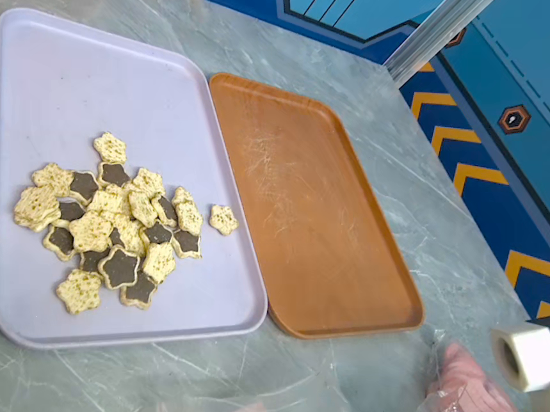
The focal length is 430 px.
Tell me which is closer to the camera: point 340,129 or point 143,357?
point 143,357

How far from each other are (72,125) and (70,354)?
188 mm

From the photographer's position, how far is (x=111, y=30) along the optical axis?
0.457m

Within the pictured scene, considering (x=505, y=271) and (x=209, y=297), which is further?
(x=505, y=271)

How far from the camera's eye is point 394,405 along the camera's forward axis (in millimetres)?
431

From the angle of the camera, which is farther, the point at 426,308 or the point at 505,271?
the point at 505,271

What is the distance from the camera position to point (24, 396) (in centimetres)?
23.7

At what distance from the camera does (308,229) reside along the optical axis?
18.97 inches

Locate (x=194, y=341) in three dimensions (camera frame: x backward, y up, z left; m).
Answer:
(-0.329, -0.099, 0.064)

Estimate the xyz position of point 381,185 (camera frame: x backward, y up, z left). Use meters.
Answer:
(-0.636, 0.026, -0.142)

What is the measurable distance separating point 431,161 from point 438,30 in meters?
0.258

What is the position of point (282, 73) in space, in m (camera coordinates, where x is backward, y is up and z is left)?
(-0.637, 0.180, -0.005)

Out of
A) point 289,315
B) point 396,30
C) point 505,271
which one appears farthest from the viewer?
point 396,30

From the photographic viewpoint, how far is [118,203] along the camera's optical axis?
0.323 metres

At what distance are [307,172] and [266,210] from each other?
104mm

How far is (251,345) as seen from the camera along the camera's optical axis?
0.361 meters

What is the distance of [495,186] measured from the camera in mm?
806

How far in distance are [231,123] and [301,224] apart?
135mm

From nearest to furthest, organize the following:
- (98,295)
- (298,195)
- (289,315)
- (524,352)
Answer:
(524,352) → (98,295) → (289,315) → (298,195)

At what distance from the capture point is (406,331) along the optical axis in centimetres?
49.8

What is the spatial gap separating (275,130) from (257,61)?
0.423ft

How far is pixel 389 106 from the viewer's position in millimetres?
803

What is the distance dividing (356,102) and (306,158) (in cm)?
22.7
